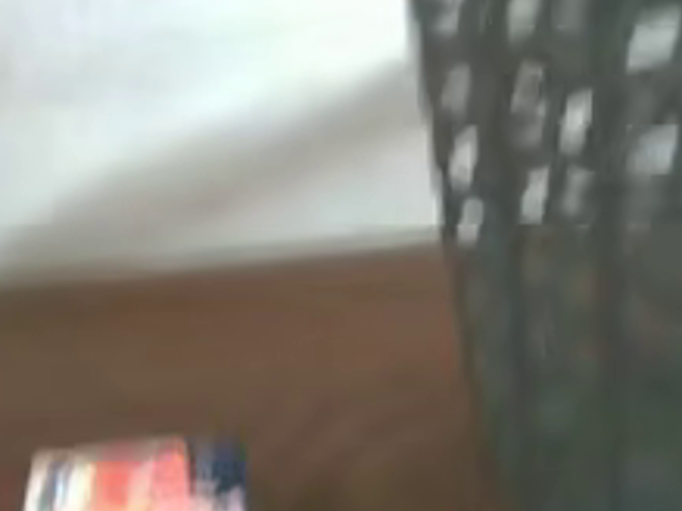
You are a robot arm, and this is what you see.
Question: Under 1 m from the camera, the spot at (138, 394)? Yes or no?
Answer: Yes

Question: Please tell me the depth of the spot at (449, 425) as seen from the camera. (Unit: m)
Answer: 0.458

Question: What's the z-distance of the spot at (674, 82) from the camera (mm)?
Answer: 200

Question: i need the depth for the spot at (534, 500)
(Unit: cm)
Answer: 31.1

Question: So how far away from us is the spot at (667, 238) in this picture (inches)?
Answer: 8.6

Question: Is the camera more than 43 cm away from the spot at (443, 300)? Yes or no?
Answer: Yes

